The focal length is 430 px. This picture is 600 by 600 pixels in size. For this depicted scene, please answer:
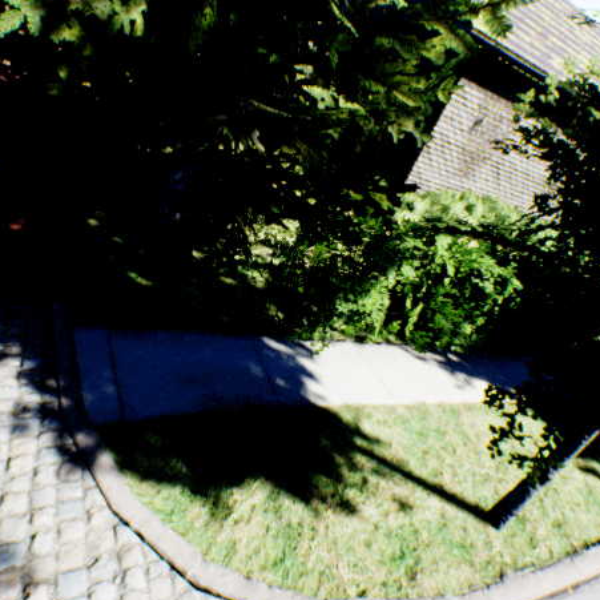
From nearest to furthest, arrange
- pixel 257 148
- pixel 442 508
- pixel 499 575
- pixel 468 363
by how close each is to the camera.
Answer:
pixel 499 575
pixel 442 508
pixel 257 148
pixel 468 363

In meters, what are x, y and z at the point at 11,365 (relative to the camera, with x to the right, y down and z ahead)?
(-2.59, 0.58, 3.67)

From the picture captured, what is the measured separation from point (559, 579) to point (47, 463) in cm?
461

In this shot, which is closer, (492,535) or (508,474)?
(492,535)

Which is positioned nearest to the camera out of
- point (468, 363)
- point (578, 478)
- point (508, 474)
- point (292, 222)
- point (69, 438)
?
point (69, 438)

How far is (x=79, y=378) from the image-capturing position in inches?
149

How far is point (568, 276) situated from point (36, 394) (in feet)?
14.5

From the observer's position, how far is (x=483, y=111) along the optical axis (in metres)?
9.53

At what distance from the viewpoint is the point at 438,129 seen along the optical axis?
936 cm

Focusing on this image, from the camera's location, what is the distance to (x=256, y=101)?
4.64 m

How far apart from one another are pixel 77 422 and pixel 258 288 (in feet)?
11.5

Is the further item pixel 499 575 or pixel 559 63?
pixel 559 63

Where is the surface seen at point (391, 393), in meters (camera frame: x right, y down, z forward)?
(1.15, 1.17, 5.71)

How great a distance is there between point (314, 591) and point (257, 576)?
1.43 ft

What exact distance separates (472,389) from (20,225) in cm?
673

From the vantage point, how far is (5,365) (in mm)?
3640

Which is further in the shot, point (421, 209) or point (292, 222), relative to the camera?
point (421, 209)

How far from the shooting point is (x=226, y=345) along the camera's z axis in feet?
16.6

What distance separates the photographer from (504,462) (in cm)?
550

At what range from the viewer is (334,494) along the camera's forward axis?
4004 mm

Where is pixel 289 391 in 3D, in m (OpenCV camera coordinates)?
(-0.14, 1.01, 4.87)

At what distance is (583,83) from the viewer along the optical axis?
3.87m

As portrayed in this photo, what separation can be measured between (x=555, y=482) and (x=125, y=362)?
17.2ft
